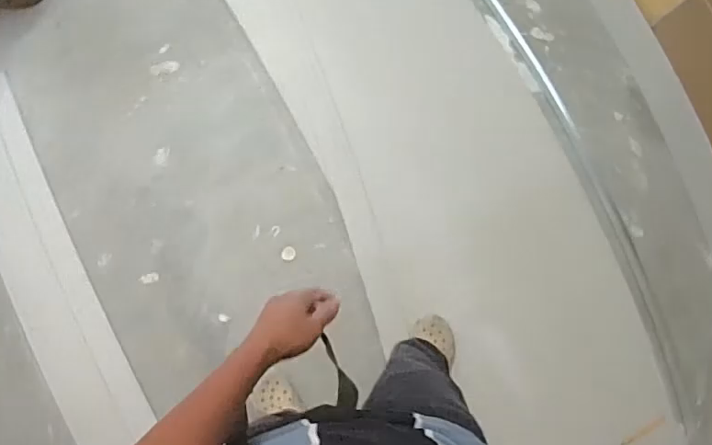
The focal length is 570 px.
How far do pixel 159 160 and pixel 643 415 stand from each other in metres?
1.494

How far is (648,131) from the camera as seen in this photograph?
5.018ft

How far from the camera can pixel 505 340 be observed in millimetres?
1405

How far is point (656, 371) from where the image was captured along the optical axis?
56.13 inches

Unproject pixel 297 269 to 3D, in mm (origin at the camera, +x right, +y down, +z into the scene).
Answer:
(-147, 117, 1410)

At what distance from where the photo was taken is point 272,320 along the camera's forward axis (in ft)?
1.999

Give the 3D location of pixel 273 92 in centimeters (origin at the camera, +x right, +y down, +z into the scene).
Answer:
(-21.0, -35.2, 148.3)

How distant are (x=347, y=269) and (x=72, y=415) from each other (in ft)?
2.678

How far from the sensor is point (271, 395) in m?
1.299

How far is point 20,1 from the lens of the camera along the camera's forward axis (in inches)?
56.92

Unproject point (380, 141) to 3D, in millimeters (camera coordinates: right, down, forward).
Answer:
(66, -214, 1483)

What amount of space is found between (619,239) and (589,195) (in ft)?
0.499

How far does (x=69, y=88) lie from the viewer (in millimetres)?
1425

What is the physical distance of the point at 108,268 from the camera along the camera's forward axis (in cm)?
134.7

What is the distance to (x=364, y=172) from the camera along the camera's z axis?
1.461 metres
